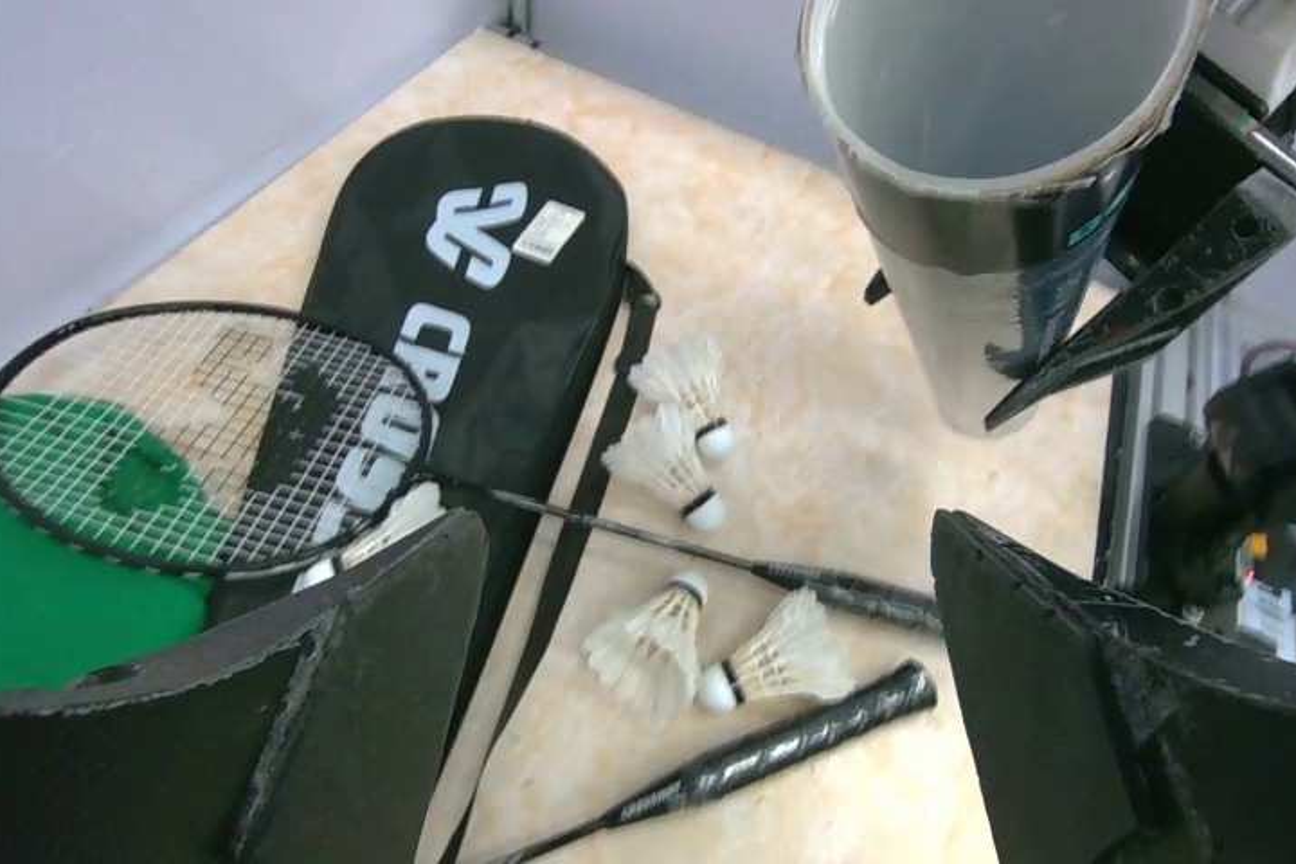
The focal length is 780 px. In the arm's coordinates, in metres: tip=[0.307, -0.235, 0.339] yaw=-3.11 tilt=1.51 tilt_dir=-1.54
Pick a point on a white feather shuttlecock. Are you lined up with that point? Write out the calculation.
White feather shuttlecock: at (663, 630)
Going straight down, the gripper lands at: (629, 831)
Gap right in the image ≈ 0.011 m
Gap up in the image ≈ 0.092 m
Image right, in the arm's axes = (cos(yaw), sin(yaw)) = (cos(-3.11), sin(-3.11)) = (-1.000, -0.032)
Image up, in the arm's axes = (-sin(yaw), cos(yaw)) = (0.032, -1.000)
Move = gap right · image right + gap up · image up = 0.011 · (-1.000, -0.032) + 0.092 · (0.032, -1.000) = (-0.008, -0.092) m
Goal = tip + move = (0.307, -0.235) + (-0.008, -0.092) = (0.299, -0.327) m
Length of the move = √((-0.008)² + (-0.092)²) = 0.092 m
Lined up (within 0.02 m)? 0.092 ≥ 0.02, so no
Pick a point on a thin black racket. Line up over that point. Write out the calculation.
Thin black racket: at (202, 432)
Going straight down, the gripper lands at: (629, 831)
Gap right in the image ≈ -0.267 m
Gap up in the image ≈ 0.199 m
Image right, in the arm's axes = (cos(yaw), sin(yaw)) = (cos(-3.11), sin(-3.11)) = (-1.000, -0.032)
Image up, in the arm's axes = (-sin(yaw), cos(yaw)) = (0.032, -1.000)
Move = gap right · image right + gap up · image up = -0.267 · (-1.000, -0.032) + 0.199 · (0.032, -1.000) = (0.273, -0.190) m
Goal = tip + move = (0.307, -0.235) + (0.273, -0.190) = (0.580, -0.425) m
Length of the move = √(0.273² + (-0.190)²) = 0.333 m
Lined up before the move (within 0.02 m)? 0.333 ≥ 0.02, so no
